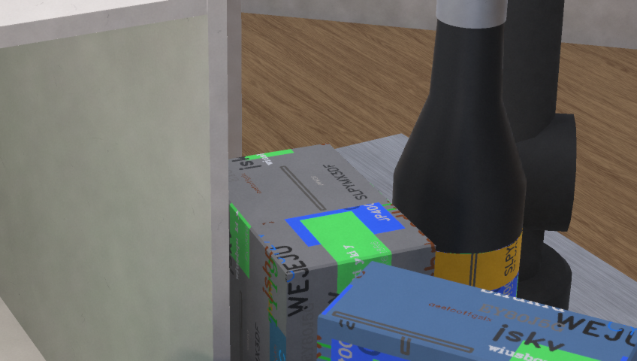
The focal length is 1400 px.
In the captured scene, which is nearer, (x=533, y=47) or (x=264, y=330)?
(x=264, y=330)

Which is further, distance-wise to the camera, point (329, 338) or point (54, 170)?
point (54, 170)

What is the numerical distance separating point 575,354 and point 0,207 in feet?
1.36

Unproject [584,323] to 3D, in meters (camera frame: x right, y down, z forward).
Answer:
(0.081, 0.043, 0.425)

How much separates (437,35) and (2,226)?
0.913ft

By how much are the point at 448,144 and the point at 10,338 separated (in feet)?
0.92

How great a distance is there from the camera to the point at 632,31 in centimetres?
378.8

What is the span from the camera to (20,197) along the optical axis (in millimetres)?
705

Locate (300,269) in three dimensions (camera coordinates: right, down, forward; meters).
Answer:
(-0.006, 0.031, 0.489)

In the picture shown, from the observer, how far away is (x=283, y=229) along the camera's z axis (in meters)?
0.52

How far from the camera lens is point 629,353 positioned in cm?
41.0

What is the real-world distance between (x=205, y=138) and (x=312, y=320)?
0.248 ft

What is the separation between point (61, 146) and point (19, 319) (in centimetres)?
16.1

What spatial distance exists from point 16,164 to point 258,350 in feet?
0.74

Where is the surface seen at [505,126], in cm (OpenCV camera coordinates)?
(8.2, -2.3, 61.2)

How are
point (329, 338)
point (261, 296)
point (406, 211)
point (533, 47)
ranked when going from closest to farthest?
point (329, 338) → point (261, 296) → point (406, 211) → point (533, 47)

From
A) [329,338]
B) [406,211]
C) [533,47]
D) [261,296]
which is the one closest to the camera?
[329,338]

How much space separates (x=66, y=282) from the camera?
66.6 centimetres

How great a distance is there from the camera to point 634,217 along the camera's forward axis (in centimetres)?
290.0

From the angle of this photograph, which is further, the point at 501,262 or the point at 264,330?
the point at 501,262

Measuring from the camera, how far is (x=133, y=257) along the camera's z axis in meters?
0.57

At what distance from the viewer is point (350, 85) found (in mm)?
3531

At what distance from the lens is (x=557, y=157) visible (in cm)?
71.9
